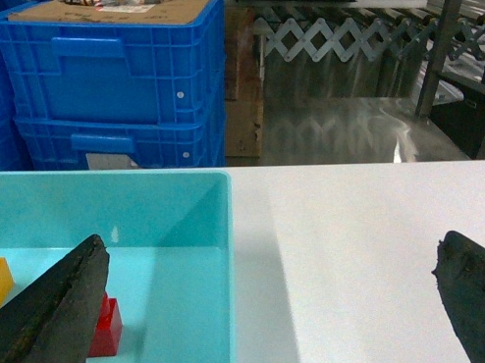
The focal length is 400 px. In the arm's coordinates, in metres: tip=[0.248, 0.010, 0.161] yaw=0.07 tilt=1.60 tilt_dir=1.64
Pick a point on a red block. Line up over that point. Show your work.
Red block: at (108, 327)
Spot straight below the gripper: below the image
Error right in the image ≈ -0.109 m
Error up in the image ≈ 0.136 m
Image right, in the arm's axes = (cos(yaw), sin(yaw)) = (cos(0.07), sin(0.07)) = (0.998, 0.070)
Image up, in the arm's axes = (-sin(yaw), cos(yaw)) = (-0.070, 0.998)
Move = error right · image right + error up · image up = -0.109 · (0.998, 0.070) + 0.136 · (-0.070, 0.998) = (-0.118, 0.128) m
Goal = tip + move = (0.248, 0.010) + (-0.118, 0.128) = (0.130, 0.138) m
Distance to move = √((-0.118)² + 0.128²) = 0.174 m
Lined up already (within 0.02 m)? 0.174 ≥ 0.02, so no
